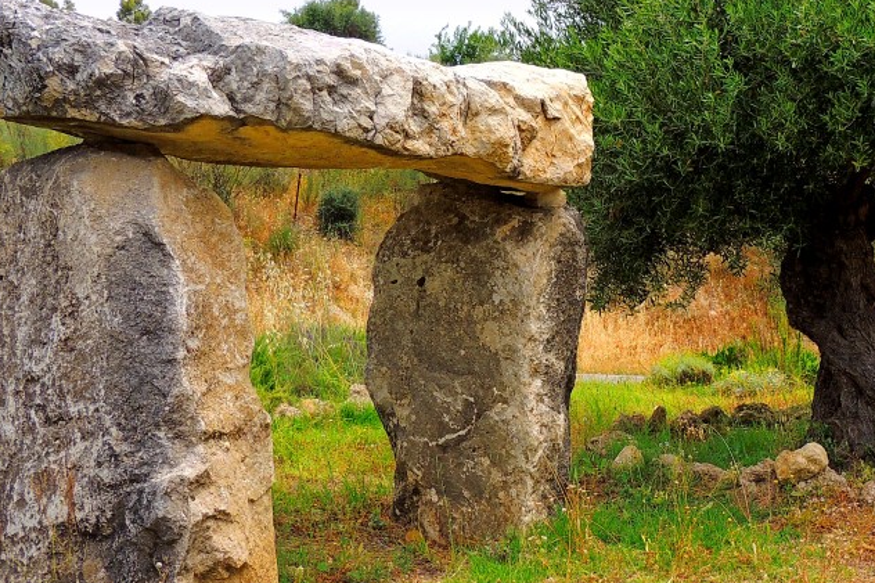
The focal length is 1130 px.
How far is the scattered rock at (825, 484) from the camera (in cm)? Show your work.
Edge pixels: (797, 488), (849, 484)
Physical span ≈ 35.9 cm
Apparent span = √((849 − 797)² + (488 − 484)²) = 52 px
Distance from the camera = focal length × physical span / apparent span = 1130 × 35.9 / 52 = 780.1 cm
